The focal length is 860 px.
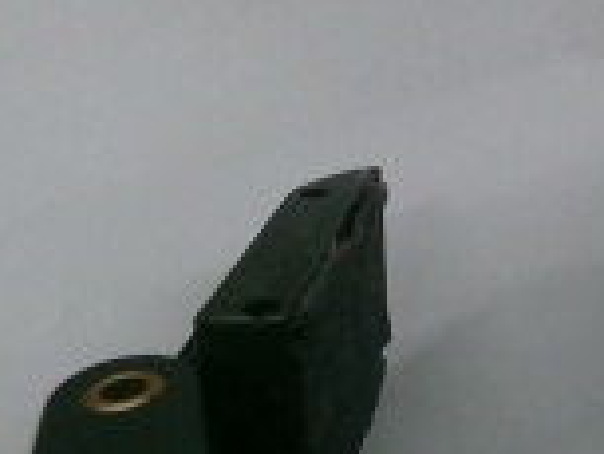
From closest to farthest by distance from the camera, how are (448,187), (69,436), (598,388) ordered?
(69,436) → (598,388) → (448,187)

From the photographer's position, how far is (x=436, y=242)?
0.12 meters

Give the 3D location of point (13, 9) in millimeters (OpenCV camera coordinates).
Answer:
(-49, -39, 166)

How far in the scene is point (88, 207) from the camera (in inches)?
5.51

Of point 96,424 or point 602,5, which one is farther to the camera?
point 602,5

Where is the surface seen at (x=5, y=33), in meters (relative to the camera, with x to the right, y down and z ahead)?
(-0.049, -0.034, 0.163)

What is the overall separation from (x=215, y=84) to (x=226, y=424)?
8.6 centimetres

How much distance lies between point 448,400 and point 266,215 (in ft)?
0.13

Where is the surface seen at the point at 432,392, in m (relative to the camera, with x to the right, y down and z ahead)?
(0.017, 0.022, 0.113)

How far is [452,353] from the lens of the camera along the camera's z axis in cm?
11.5

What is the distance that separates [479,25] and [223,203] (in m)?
0.05

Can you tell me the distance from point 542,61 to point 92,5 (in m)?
0.08

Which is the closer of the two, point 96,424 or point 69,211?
point 96,424

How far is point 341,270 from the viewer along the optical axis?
8.0 centimetres

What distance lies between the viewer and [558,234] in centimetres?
12.0

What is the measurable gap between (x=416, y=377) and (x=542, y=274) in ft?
0.07

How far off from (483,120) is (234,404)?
7.7cm

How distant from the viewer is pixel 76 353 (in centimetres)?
12.7

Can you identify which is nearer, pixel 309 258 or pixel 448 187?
pixel 309 258

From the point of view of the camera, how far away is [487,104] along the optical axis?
135mm

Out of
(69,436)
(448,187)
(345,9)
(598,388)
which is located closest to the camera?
(69,436)

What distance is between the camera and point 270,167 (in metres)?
0.14

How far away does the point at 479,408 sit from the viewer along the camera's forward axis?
0.362 ft
